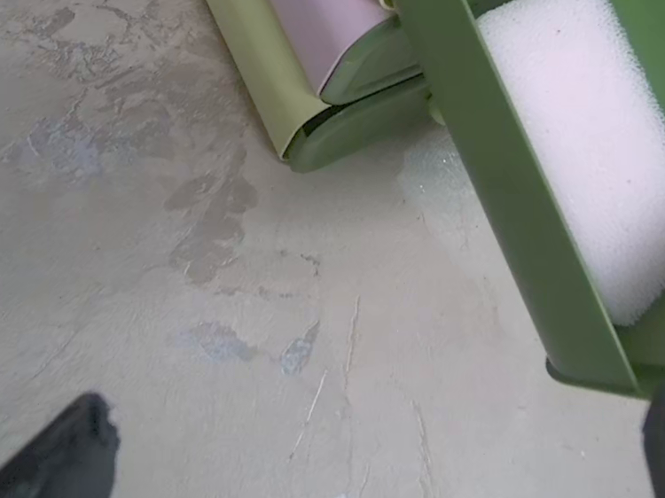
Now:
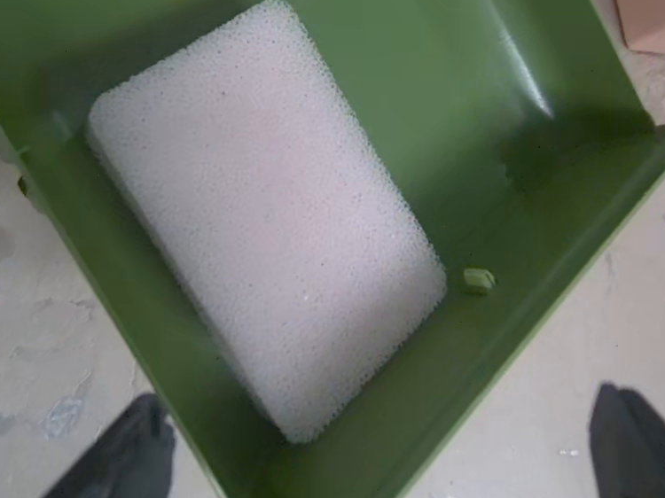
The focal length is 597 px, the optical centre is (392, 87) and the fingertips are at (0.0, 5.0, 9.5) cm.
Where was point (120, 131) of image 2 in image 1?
[499, 41]
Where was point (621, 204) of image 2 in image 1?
out of view
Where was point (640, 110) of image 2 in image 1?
out of view
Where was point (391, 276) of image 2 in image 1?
out of view
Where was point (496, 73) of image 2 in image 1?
out of view
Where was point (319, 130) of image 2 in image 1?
[621, 76]
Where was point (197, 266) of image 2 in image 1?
[549, 159]
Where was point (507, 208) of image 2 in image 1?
out of view
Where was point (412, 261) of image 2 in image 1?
out of view
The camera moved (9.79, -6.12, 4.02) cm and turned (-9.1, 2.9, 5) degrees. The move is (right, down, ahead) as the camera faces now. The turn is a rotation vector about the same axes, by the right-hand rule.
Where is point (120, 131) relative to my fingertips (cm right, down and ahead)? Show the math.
Same point in image 1: (499, 41)
Lens distortion: small
With the camera's turn undone = (499, 41) rotated by (9.1, -2.9, -5) degrees = (462, -64)
Disparity in x = 462 − 120 = 342 px
Pixels from centre = 462 − 392 = 70 px
Depth = (focal length × move right − pixels from centre × move ahead) ÷ disparity = (597 × 9.79 − 70 × 4.02) ÷ 342 = (5844.63 − 281.4) ÷ 342 = 5563.23 ÷ 342 = 16.3 cm
Right of the camera = (x − centre x) × depth ÷ focal length = (120 − 392) × 16.3 ÷ 597 = -7.4 cm
Down from the camera = (y − centre y) × depth ÷ focal length = (131 − 87) × 16.3 ÷ 597 = 1.2 cm
Offset = (right, down, depth) − fingertips = (-7.4, 1.2, 16.3) − (0.0, 5.0, 9.5) = (-7.4, -3.8, 6.8) cm
Is that point where the fingertips would close? no
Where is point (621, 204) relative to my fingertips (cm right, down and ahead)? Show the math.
Same point in image 1: out of view, so can't triangulate
Depth by eye ≈ 21.0 cm
Right of the camera ≈ 8.1 cm
Down from the camera ≈ 3.9 cm
Offset = (right, down, depth) − fingertips = (8.1, 3.9, 21.0) − (0.0, 5.0, 9.5) = (8.1, -1.1, 11.5) cm
Is that point where the fingertips would close? no
